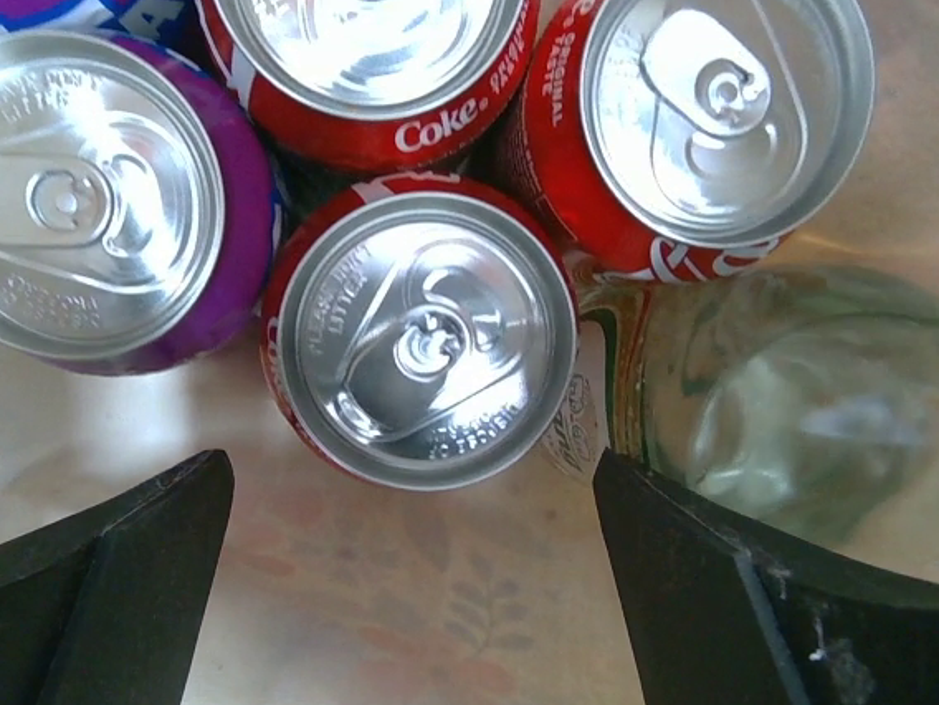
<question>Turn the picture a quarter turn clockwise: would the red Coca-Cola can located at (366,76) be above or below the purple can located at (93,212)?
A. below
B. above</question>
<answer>A</answer>
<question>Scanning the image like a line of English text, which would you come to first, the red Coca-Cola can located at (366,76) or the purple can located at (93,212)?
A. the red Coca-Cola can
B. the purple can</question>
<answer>B</answer>
